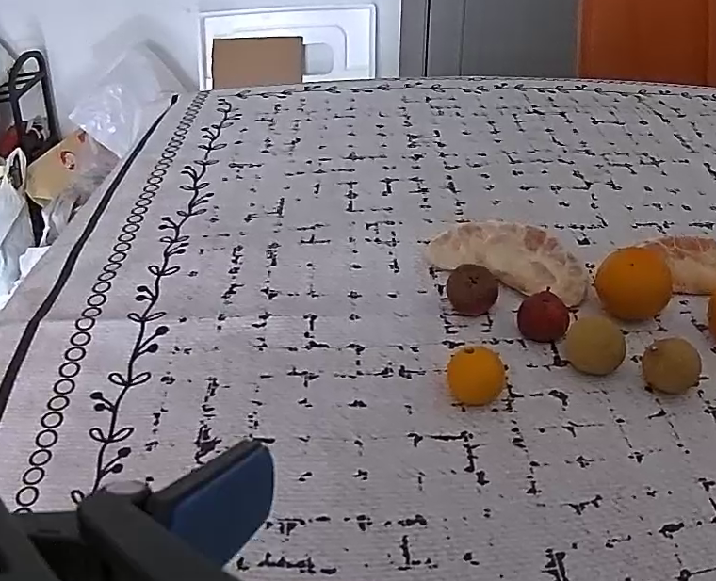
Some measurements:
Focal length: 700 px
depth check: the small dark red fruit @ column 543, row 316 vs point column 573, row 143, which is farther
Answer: point column 573, row 143
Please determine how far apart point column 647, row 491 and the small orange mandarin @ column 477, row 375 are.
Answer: 8.5 cm
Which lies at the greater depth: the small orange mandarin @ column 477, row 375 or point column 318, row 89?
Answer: point column 318, row 89
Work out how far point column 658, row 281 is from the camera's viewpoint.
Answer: 32.0 cm
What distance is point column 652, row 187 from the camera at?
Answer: 44.1 cm
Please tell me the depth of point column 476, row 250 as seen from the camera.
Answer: 37.1 cm
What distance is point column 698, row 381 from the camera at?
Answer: 29.5 cm
